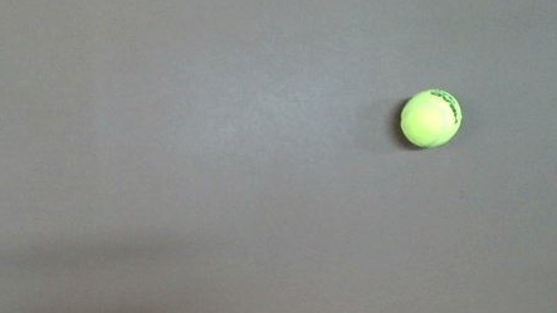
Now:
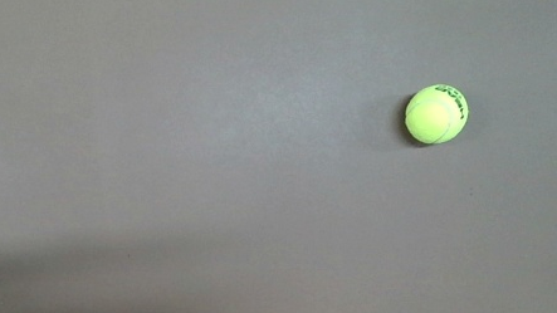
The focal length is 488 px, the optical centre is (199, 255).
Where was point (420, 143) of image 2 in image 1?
[414, 146]
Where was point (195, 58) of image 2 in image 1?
[196, 55]
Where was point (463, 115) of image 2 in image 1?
[456, 119]
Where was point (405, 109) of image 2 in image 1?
[401, 113]
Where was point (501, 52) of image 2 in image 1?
[493, 59]
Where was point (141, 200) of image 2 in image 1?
[139, 195]
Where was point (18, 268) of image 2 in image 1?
[13, 260]
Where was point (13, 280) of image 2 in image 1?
[7, 273]
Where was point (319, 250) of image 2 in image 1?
[314, 249]
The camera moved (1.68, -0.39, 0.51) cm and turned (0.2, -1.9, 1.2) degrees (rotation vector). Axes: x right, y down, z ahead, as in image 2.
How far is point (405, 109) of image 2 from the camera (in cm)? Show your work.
Match in image 1: (401, 113)
Lens distortion: small
With the camera's turn undone = (401, 113) rotated by (-0.2, 1.9, -1.2) degrees = (417, 108)
Shift in x = 417 - 405 = 12 px
Pixels from centre = 417 - 199 = 218 px
Depth = (focal length · move right - pixels from centre · move ahead) / shift = (488 · 1.68 - 218 · 0.51) / 12 = (819.84 - 111.18) / 12 = 708.66 / 12 = 59.1 cm
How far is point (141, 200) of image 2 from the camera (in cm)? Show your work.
Match in image 1: (139, 195)
Lens distortion: small
With the camera's turn undone = (139, 195) rotated by (-0.2, 1.9, -1.2) degrees = (154, 198)
Shift in x = 154 - 141 = 13 px
Pixels from centre = 154 - 199 = -45 px
Depth = (focal length · move right - pixels from centre · move ahead) / shift = (488 · 1.68 - (-45) · 0.51) / 13 = (819.84 - (-22.95)) / 13 = 842.79 / 13 = 64.8 cm
